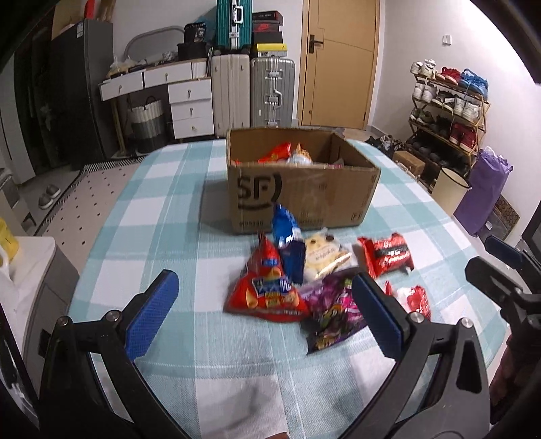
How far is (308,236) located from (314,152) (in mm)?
175

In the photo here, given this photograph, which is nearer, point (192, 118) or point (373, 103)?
point (192, 118)

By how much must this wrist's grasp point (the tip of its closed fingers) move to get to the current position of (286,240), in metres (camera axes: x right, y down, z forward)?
(0.022, -0.007, 0.071)

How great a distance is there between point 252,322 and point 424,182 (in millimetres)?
1768

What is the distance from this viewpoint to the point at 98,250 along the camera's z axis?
0.808 ft

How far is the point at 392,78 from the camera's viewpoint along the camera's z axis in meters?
1.65

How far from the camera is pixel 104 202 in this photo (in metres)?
1.05

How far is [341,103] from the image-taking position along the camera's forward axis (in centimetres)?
206.6

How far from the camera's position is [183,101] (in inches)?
54.37

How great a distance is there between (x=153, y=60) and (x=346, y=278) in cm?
210.5

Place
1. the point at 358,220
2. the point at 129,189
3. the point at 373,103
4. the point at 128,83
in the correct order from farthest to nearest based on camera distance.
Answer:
the point at 373,103 > the point at 128,83 > the point at 129,189 > the point at 358,220

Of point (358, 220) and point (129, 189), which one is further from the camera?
point (129, 189)

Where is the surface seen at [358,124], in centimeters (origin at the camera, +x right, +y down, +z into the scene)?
(117.2, -110.4, 226.9)

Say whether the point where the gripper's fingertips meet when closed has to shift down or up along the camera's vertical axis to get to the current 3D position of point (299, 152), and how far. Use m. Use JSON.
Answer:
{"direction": "up", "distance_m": 0.126}

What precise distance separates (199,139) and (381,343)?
5.973 feet

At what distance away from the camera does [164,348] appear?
0.16 metres

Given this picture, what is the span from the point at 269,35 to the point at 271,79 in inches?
16.98

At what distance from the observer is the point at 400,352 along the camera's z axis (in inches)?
2.01

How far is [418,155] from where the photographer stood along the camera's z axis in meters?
1.31

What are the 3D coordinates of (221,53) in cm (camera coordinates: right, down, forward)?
(-33.5, -122.2, 123.6)

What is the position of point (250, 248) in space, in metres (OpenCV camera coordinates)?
(-0.019, 0.048, 0.272)

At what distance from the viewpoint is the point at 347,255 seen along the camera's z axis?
0.24 meters

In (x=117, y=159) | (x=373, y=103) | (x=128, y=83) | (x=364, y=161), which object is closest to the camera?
(x=364, y=161)

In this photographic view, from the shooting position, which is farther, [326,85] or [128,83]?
[326,85]

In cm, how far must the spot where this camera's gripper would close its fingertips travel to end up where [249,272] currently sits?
7.0

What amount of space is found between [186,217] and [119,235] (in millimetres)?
120

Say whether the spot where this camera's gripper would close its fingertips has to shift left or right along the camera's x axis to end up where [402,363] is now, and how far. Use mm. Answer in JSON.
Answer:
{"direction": "right", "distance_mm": 42}
